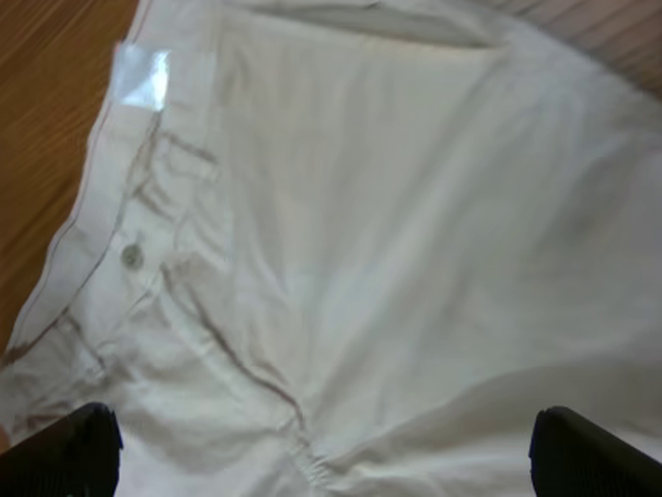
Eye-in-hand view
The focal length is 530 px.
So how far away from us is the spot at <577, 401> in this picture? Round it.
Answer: Somewhere near 0.29 meters.
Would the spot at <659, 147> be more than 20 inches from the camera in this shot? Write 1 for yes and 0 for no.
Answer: 0
